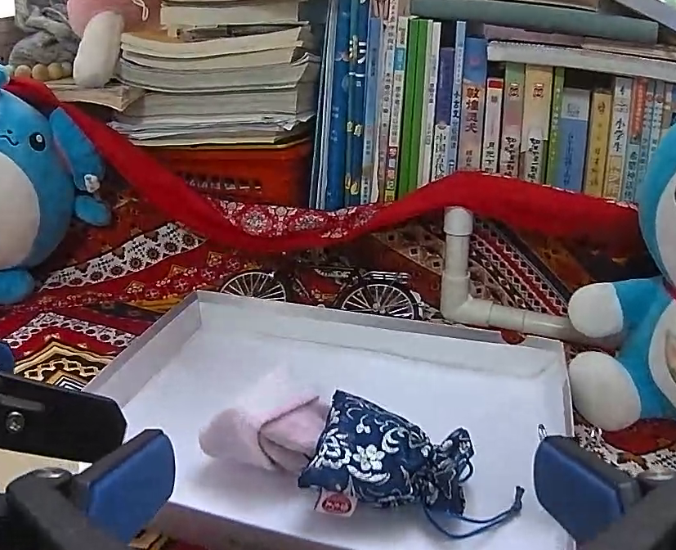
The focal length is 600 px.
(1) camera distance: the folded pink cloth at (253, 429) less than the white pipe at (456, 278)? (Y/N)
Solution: Y.
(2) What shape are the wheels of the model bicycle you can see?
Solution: Round
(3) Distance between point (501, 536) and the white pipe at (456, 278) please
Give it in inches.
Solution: About 10.3 in.
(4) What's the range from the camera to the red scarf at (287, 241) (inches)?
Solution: About 21.1 in.
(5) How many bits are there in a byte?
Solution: Eight
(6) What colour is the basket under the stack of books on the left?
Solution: Orange-red
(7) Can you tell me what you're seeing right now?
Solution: I see a shallow white box holding a drawstring pouch and a folded cloth, with a model bicycle, a bent pipe, plush toys and rows of books behind it.
